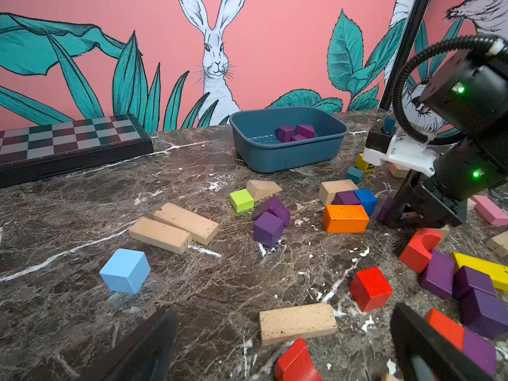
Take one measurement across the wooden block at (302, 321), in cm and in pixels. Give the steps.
Real size ≈ 7.3 cm
Opposite edges: (260, 329), (333, 316)
Size in pixels = √((333 − 260)² + (329 − 316)²) = 74 px
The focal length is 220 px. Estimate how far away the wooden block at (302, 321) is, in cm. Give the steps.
Depth = focal length × real size ÷ size in pixels = 220 × 7.3 ÷ 74 = 21.7 cm
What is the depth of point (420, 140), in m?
0.267
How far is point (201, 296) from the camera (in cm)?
23.6
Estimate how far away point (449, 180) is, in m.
0.252
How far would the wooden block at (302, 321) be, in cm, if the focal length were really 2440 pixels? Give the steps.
Depth = focal length × real size ÷ size in pixels = 2440 × 7.3 ÷ 74 = 240.7 cm
